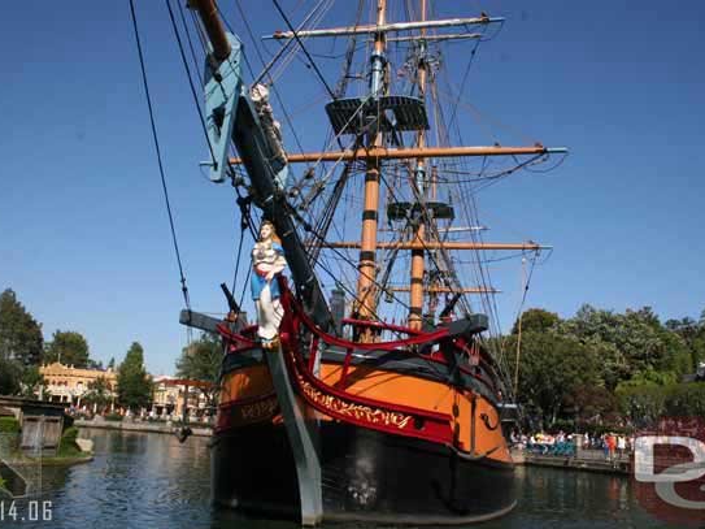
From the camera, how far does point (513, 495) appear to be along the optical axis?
19536mm

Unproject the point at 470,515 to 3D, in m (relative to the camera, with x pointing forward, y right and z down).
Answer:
(15.09, 2.45, 5.20)

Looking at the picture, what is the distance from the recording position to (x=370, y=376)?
44.8 ft

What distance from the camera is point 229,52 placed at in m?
10.4

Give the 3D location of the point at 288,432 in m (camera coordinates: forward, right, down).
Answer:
(12.72, -1.11, 2.93)

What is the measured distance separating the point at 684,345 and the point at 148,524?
68040mm

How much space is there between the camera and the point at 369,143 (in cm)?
1894

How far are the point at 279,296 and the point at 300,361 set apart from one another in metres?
1.42

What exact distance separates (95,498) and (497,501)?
9892mm

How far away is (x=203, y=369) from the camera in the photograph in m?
72.5

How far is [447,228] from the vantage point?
33.4 metres

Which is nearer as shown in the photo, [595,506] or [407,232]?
[595,506]

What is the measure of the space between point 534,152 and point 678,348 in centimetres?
5318

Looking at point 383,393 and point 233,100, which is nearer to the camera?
point 233,100

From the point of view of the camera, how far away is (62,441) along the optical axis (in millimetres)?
28618

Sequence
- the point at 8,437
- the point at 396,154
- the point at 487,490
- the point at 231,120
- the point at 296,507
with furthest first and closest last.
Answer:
the point at 8,437
the point at 396,154
the point at 487,490
the point at 296,507
the point at 231,120

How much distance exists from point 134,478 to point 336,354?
545 inches

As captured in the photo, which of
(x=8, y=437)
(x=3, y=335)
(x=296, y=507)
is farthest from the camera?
(x=3, y=335)

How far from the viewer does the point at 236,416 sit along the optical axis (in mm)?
14436

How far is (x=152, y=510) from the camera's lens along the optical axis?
16951 millimetres

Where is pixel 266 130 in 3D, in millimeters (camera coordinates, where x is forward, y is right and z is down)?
(11947, -1405, -2193)

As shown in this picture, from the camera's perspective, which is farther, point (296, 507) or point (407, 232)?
point (407, 232)

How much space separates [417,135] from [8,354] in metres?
57.4
